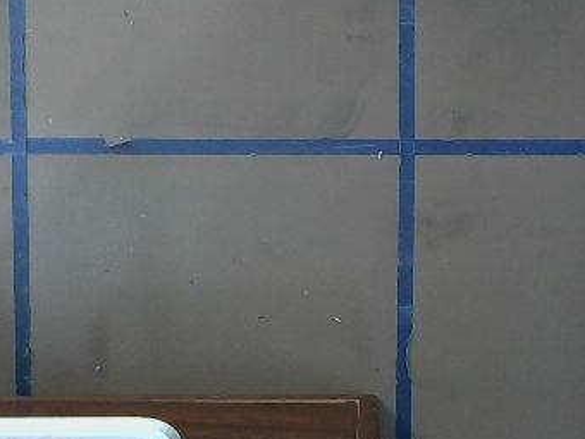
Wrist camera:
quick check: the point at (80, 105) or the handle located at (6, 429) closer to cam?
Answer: handle located at (6, 429)
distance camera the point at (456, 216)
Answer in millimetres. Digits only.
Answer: 497
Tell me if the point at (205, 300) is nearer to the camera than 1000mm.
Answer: yes
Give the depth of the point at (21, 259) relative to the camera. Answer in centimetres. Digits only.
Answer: 52.8
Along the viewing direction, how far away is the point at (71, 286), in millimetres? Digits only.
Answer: 526
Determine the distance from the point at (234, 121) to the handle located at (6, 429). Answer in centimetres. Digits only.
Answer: 22.7
